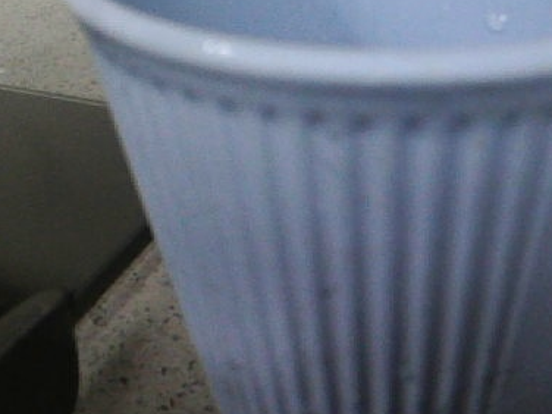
Q1. How far is it from the fingertips to the pale blue ribbed cup?
(A) 7 centimetres
(B) 4 centimetres
(C) 2 centimetres
A1. (A)

